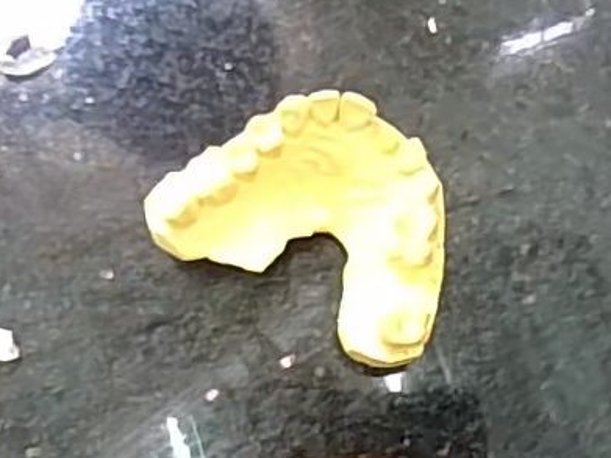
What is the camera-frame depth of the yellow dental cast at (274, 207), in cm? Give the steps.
Edges: (158, 182), (430, 339)
Actual span across the line of sight ≈ 7.5 cm
Span in the image = sqrt((430 - 158)^2 + (339 - 182)^2) = 314 px
Focal length ≈ 870 px
Depth = focal length * actual span / span in the image = 870 * 7.5 / 314 = 20.8 cm
